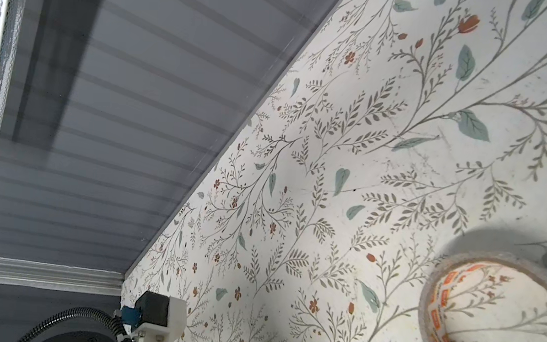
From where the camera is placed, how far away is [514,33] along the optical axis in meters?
0.30

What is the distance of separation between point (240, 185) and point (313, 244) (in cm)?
18.6

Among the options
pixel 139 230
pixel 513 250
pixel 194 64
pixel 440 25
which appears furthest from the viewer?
pixel 139 230

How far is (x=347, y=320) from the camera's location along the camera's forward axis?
34.2 centimetres

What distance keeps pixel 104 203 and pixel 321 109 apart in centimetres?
51.9

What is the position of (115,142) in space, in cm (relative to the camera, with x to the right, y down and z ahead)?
(-29.3, -4.8, 57.9)

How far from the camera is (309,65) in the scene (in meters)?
0.48

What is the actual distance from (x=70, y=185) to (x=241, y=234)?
0.39 m

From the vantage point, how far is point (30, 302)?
760 mm

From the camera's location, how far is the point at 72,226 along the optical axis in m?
0.72

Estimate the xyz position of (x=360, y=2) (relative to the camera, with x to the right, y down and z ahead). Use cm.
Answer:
(10.2, -19.4, 43.7)

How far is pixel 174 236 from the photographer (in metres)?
0.69

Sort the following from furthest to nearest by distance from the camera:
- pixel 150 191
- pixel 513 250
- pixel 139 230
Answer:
pixel 139 230
pixel 150 191
pixel 513 250

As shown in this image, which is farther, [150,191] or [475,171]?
[150,191]

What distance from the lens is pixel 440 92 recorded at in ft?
1.09

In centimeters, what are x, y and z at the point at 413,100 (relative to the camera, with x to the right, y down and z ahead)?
(13.0, -6.3, 34.9)

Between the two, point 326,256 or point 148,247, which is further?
point 148,247

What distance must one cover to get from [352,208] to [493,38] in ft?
0.59

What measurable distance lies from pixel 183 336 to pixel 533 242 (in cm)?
50.3

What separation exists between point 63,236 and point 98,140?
328mm

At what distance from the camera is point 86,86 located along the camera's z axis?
1.586ft

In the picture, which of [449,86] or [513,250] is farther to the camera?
[449,86]

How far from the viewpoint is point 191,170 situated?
0.69 m
